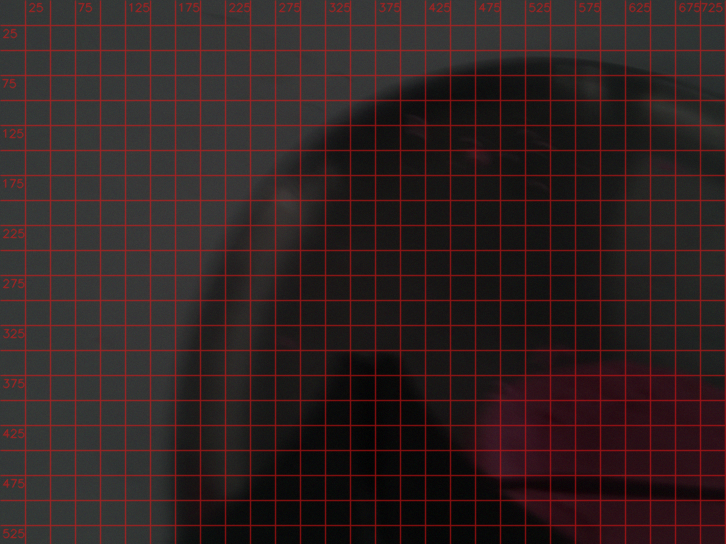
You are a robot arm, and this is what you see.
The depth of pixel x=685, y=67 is 25.1 centimetres.
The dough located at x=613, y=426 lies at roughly 13.3 centimetres from the camera.
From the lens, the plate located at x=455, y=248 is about 19.6 centimetres away.
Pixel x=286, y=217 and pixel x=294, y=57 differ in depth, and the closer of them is pixel x=286, y=217.
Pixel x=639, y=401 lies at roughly 13.5 centimetres from the camera.
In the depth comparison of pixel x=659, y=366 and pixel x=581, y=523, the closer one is pixel x=581, y=523.
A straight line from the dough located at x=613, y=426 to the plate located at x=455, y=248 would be 8.0 centimetres long.
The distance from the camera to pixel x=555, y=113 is 22.3 centimetres.
